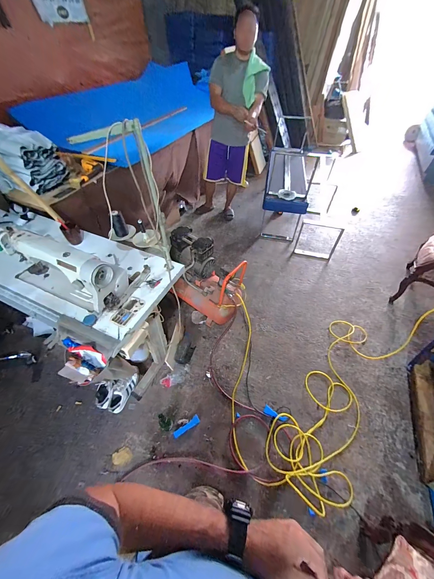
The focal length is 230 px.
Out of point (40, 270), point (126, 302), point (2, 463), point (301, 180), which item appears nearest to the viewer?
point (126, 302)

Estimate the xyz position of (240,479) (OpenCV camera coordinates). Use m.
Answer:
(0.118, 0.972, 1.177)

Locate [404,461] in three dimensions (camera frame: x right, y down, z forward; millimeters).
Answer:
(1003, 922, 1231)

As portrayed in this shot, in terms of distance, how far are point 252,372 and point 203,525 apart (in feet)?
4.018

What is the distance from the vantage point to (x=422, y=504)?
111.4cm

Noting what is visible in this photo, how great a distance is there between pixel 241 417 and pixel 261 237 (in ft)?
5.837

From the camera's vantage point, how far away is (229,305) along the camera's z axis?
153.3cm

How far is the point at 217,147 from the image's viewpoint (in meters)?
2.253

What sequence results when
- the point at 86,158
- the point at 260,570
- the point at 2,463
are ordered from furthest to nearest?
the point at 86,158, the point at 2,463, the point at 260,570

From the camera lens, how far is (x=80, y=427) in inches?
52.56

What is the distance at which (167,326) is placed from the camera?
1849 millimetres

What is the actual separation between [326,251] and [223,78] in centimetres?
177.5

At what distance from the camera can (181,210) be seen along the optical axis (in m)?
2.689

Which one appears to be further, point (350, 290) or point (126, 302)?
point (350, 290)

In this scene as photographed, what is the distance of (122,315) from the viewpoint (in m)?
0.971

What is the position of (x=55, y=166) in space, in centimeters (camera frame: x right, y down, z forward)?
(-101.7, -77.1, 144.4)

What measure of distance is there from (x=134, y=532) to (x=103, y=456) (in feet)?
3.973

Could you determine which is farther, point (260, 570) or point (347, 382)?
point (347, 382)

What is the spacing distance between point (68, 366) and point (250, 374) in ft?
3.445

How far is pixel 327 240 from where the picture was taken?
97.81 inches

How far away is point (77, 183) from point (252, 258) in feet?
5.165

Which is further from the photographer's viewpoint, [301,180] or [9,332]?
[301,180]

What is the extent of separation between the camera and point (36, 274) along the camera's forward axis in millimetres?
1130
